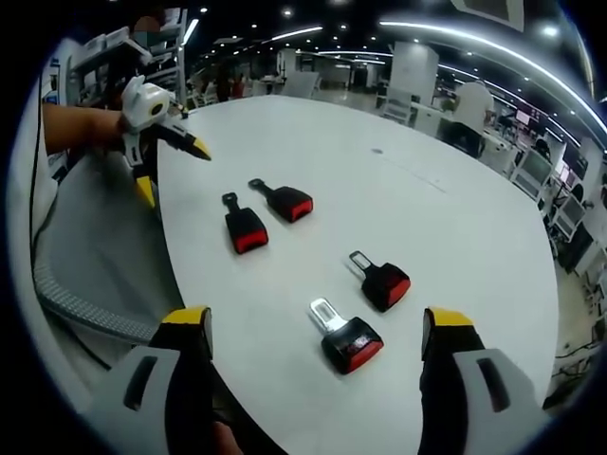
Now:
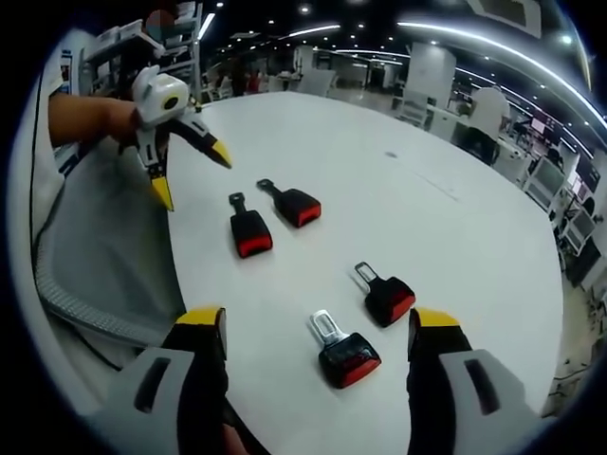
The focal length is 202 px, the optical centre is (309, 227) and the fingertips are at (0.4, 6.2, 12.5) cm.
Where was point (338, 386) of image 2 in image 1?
[343, 371]
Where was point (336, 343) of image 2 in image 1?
[337, 329]
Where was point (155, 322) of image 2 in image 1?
[153, 318]
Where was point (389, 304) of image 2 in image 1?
[386, 289]
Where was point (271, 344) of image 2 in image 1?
[273, 334]
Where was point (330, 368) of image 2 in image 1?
[334, 353]
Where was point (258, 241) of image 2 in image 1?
[254, 237]
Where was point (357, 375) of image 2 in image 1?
[361, 359]
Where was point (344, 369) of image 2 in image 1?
[348, 353]
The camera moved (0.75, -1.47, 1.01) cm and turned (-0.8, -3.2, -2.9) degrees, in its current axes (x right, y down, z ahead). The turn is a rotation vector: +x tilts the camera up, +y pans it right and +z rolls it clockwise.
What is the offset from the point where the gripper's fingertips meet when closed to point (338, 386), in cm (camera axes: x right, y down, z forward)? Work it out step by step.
In image 1: (343, 371)
Lens distortion: too large to triangulate
Depth by eye ≈ 15.8 cm
Right of the camera ≈ 2.9 cm
Down from the camera ≈ 16.4 cm
Offset = (right, down, depth) - fingertips = (2.9, 16.4, 15.8) - (0.4, 6.2, 12.5) = (2.5, 10.2, 3.3) cm
Between the fingers? no
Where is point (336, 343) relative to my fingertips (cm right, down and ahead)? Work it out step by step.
In image 1: (337, 329)
Lens distortion: too large to triangulate
Depth by eye ≈ 18.4 cm
Right of the camera ≈ 2.8 cm
Down from the camera ≈ 12.2 cm
Offset = (right, down, depth) - fingertips = (2.8, 12.2, 18.4) - (0.4, 6.2, 12.5) = (2.4, 6.0, 5.9) cm
Between the fingers? no
